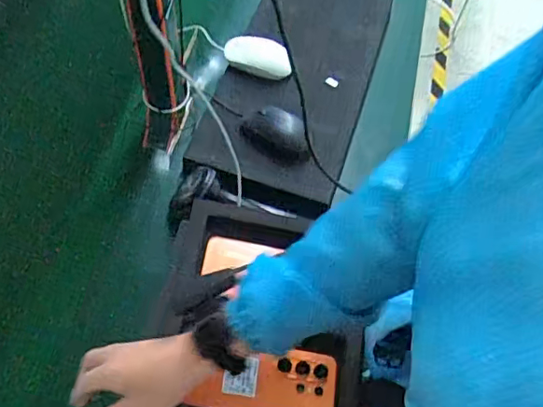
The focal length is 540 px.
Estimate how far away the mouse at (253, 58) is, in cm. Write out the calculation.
Edge pixels: (222, 50), (290, 65)
True size ≈ 11.0 cm
Size in pixels = √((290 - 222)² + (65 - 50)²) = 70 px
Distance from the camera = focal length · true size / size in pixels = 540 · 11.0 / 70 = 84.9 cm
